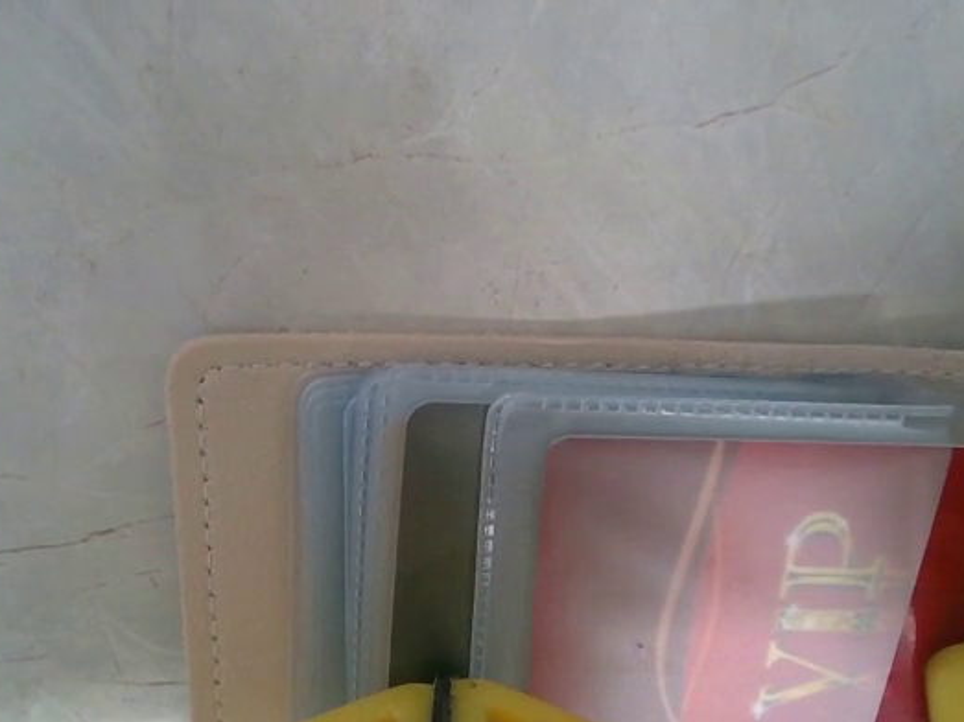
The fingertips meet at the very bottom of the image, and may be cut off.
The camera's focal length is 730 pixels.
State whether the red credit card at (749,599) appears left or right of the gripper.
Right

